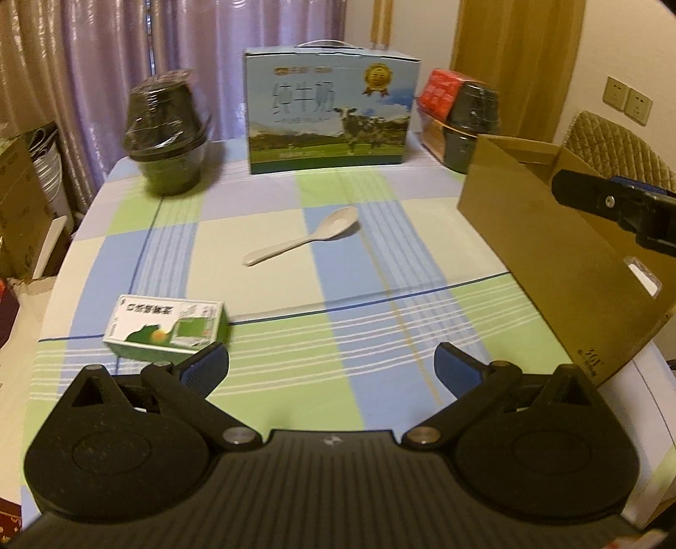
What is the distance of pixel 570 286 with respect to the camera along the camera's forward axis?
267 millimetres

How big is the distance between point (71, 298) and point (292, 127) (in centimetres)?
39.4

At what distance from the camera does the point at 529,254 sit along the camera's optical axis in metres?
0.33

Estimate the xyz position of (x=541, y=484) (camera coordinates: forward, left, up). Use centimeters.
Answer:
(3.8, -3.9, -4.0)

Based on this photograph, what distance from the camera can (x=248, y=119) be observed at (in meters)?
0.42

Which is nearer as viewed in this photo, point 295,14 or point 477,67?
point 477,67

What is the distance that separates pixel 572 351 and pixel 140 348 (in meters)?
0.44

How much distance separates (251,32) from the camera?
1000 mm

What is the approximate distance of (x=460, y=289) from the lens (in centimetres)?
34.2

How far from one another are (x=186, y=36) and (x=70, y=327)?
1241mm

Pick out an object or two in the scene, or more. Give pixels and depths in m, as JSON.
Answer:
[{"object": "milk carton", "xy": [328, 112], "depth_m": 0.443}, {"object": "spoon", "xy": [304, 242], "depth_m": 0.378}, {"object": "dark bowls", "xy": [167, 131], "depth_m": 0.350}]

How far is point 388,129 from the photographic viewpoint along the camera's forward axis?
0.49 meters

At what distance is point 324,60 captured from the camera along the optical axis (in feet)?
1.25

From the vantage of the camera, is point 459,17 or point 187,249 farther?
point 459,17

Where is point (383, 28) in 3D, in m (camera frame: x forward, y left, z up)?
(0.780, -0.162, 0.764)

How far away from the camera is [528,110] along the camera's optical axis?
0.71 meters

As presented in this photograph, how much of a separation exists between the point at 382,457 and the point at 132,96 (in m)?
0.47

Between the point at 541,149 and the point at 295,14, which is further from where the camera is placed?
the point at 295,14
